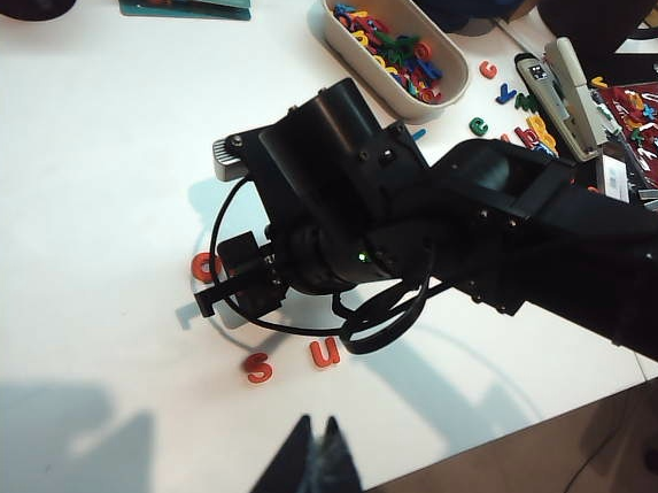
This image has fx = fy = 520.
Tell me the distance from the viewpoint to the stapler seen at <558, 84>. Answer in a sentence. The depth of the stapler seen at <558, 84> is 68.8 centimetres.
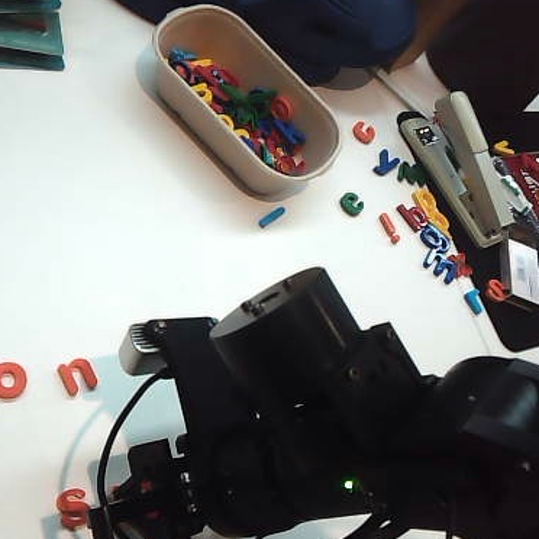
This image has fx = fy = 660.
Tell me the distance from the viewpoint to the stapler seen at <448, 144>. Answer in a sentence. The depth of the stapler seen at <448, 144> is 70.0 centimetres.
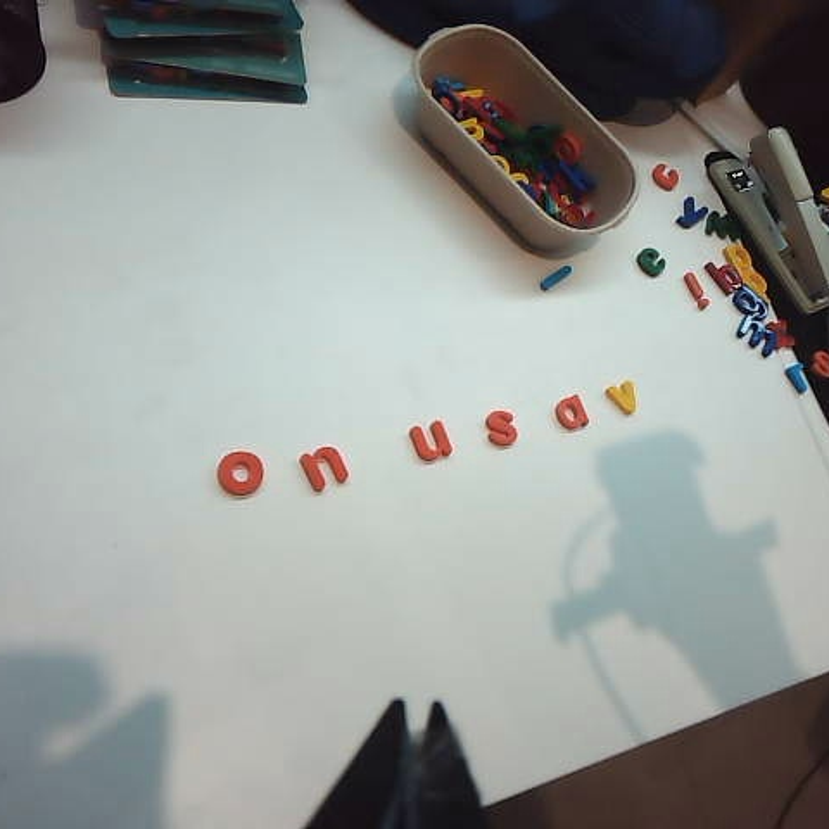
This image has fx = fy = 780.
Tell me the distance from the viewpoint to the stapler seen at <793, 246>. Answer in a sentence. The depth of the stapler seen at <793, 246> is 67.0 centimetres.
